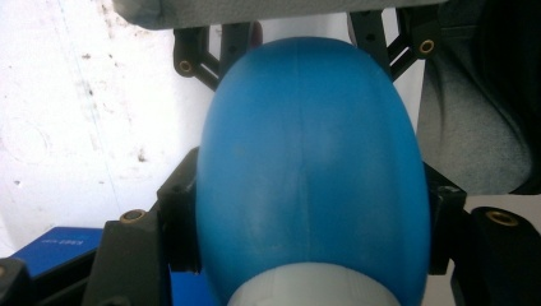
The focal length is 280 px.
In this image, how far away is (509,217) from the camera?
0.232ft

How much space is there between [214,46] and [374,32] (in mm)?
173

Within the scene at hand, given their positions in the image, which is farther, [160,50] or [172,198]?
[160,50]

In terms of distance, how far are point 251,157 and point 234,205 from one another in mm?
13

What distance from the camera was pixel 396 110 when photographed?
0.240 feet

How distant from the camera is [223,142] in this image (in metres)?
0.075

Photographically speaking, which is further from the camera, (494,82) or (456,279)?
(494,82)

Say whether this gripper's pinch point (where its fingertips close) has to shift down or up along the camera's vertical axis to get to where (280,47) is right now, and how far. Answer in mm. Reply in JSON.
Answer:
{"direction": "up", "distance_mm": 40}

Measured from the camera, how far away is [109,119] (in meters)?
0.263

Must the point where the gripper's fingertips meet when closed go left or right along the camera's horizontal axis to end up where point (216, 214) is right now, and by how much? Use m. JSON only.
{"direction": "left", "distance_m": 0.023}

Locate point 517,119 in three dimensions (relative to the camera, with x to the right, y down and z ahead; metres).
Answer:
(0.263, -0.036, 0.293)

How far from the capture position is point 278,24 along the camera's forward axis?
0.219 metres

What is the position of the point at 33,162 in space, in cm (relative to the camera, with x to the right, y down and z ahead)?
(-24.9, 1.0, 28.9)

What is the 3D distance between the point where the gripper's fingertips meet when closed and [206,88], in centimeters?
15.9

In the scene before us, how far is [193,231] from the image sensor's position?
0.079m

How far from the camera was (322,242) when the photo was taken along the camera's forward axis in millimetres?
64

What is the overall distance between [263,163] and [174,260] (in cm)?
4.0

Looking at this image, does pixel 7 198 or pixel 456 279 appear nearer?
pixel 456 279

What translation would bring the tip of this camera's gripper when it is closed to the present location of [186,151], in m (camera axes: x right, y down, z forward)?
(-0.090, -0.010, 0.153)

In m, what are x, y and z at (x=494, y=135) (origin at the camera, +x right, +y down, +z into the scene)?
(0.254, -0.020, 0.311)

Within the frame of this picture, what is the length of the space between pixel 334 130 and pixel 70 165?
31.2 centimetres

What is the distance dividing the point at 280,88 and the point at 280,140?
1.5cm

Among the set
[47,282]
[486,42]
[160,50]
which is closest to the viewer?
[47,282]

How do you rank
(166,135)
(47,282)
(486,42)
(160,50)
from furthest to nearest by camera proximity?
(486,42)
(166,135)
(160,50)
(47,282)

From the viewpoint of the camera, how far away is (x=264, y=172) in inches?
2.68

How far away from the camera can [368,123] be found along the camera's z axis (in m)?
0.070

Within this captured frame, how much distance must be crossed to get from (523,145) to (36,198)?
542mm
